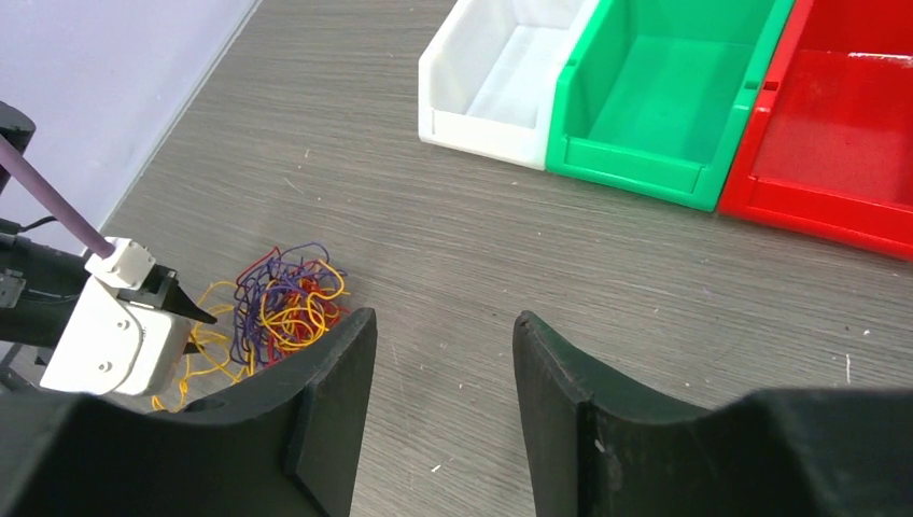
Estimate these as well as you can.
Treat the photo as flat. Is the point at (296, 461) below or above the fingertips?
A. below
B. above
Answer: A
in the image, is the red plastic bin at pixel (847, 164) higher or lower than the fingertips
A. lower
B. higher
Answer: B
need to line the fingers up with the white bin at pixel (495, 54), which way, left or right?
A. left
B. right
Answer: B
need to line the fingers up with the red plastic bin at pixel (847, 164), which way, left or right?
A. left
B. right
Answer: B
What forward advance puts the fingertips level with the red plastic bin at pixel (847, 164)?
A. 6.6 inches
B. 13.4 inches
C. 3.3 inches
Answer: A
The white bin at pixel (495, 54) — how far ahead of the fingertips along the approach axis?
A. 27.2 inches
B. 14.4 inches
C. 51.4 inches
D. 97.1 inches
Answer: B
